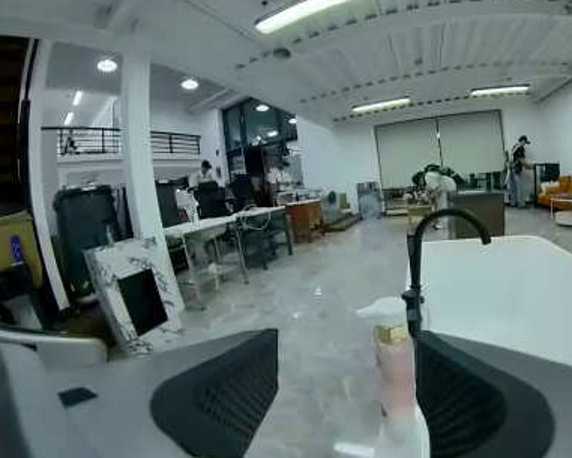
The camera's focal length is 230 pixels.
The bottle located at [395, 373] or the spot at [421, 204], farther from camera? It's the spot at [421, 204].
